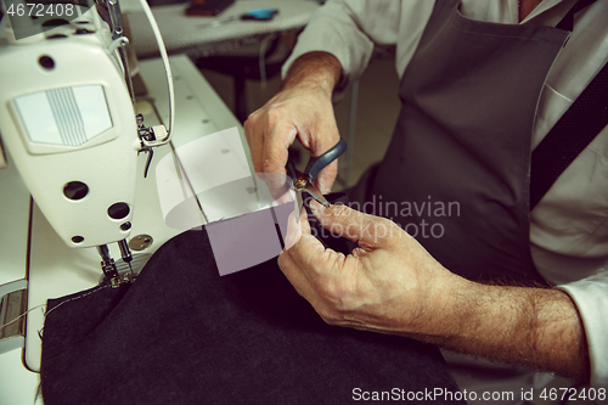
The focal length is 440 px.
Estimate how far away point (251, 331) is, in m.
0.347
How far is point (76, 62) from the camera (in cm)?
29.0
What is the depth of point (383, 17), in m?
0.634
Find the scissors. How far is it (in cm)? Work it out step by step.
Pixel: (246, 17)
Edges: (198, 26), (277, 11)
Span in the image = √((277 - 198)² + (26 - 11)²) = 80 px
Physical span ≈ 18.0 cm
Distance = focal length × physical span / span in the image = 440 × 18.0 / 80 = 99.0 cm
